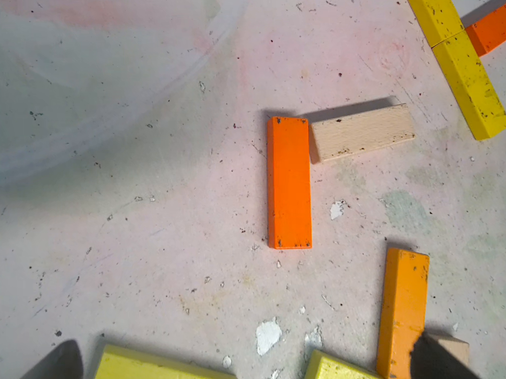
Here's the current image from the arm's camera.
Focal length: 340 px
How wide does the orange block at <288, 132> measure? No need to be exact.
0.03 meters
